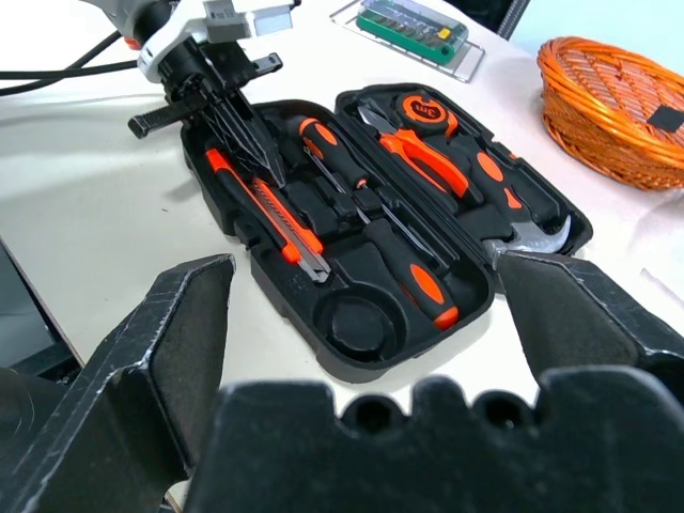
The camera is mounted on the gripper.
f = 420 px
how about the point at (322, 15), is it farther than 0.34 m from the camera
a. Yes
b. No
a
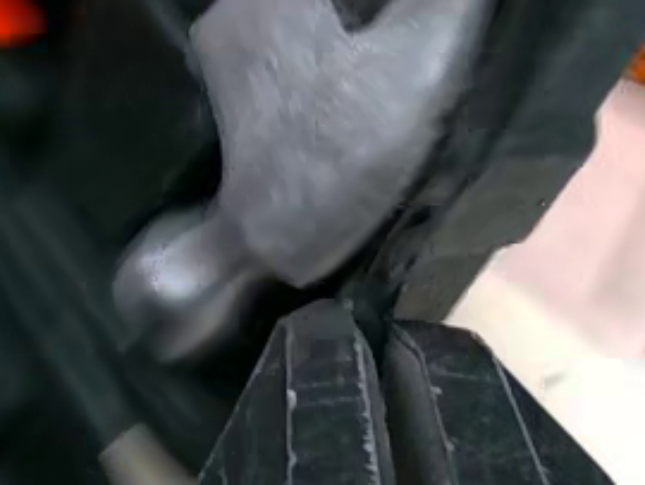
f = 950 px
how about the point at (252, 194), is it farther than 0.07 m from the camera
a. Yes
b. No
a
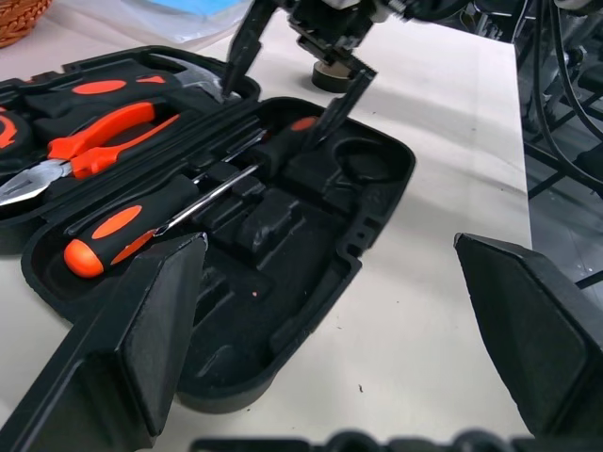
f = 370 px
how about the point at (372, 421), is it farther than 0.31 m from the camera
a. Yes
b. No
b
